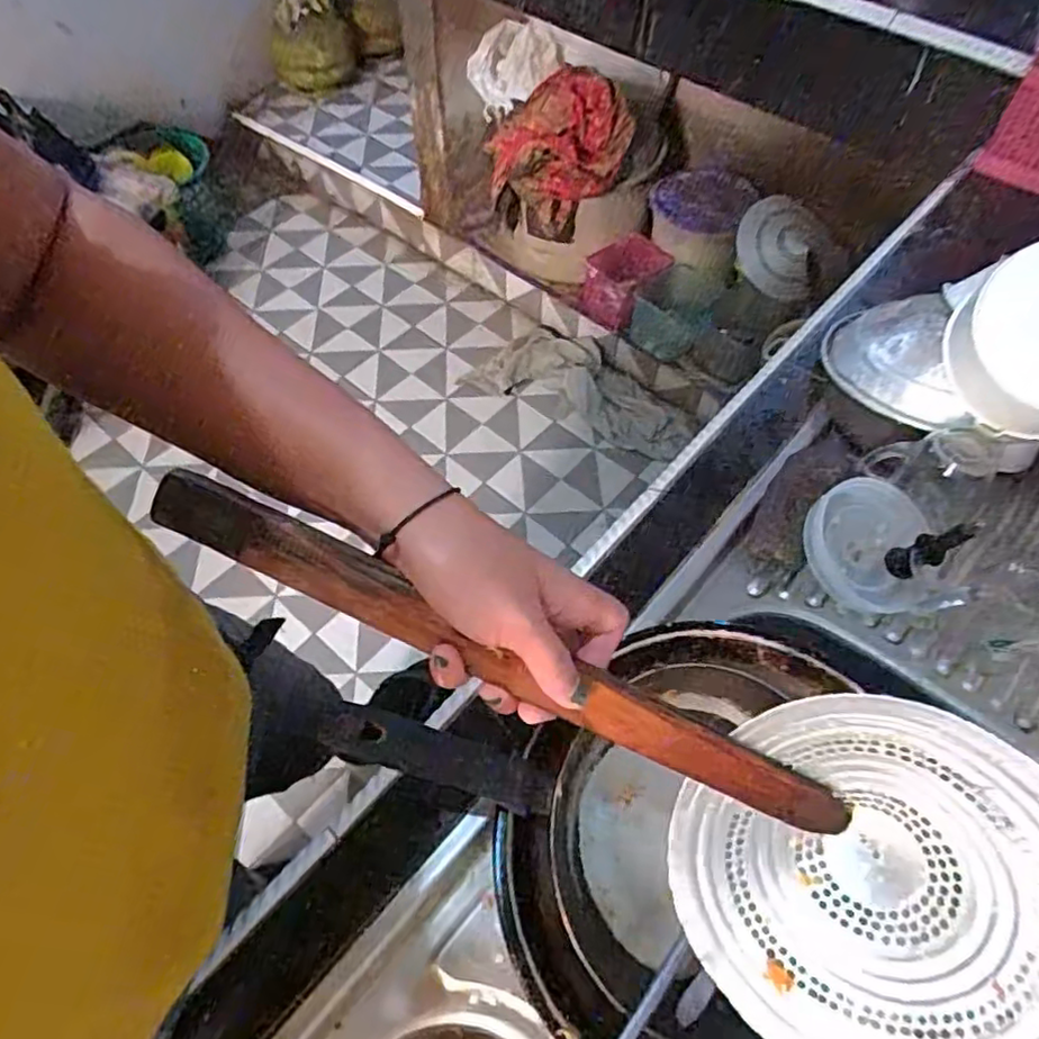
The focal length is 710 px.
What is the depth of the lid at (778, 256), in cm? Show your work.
Opposite edges: (739, 221), (822, 276)
Actual size ≈ 20.8 cm
Size in the image = √((822 - 739)² + (276 - 221)²) = 100 px
Depth = focal length × actual size / size in the image = 710 × 20.8 / 100 = 147.7 cm
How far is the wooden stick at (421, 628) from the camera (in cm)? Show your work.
Opposite edges: (160, 487), (849, 827)
Actual size ≈ 37.5 cm
Size in the image = √((849 - 160)² + (827 - 487)²) = 768 px
Depth = focal length × actual size / size in the image = 710 × 37.5 / 768 = 34.7 cm
